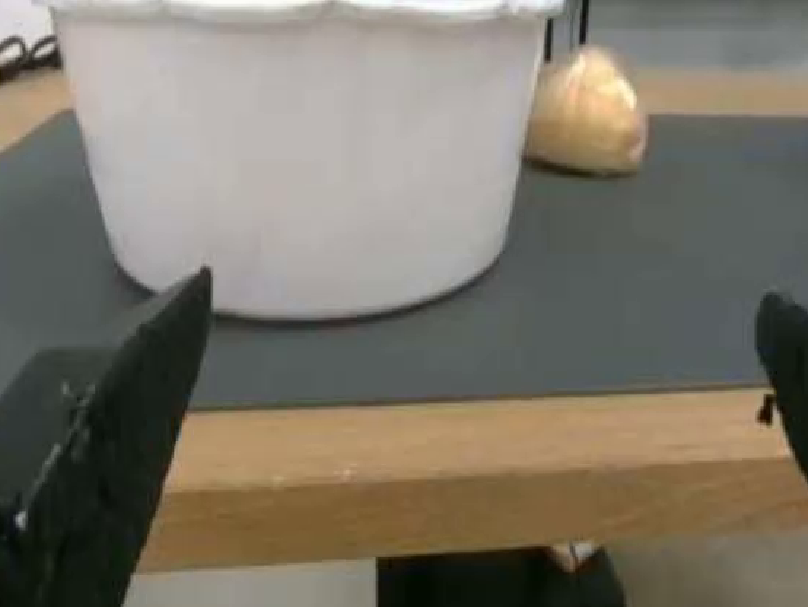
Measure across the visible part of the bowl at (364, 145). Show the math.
Real size ~ 18.7 cm
Endpoints: (79, 131), (520, 153)
Apparent size = sqrt((520 - 79)**2 + (153 - 131)**2) = 442 px
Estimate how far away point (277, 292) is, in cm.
29.3
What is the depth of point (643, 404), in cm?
26.9
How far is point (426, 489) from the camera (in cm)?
24.1
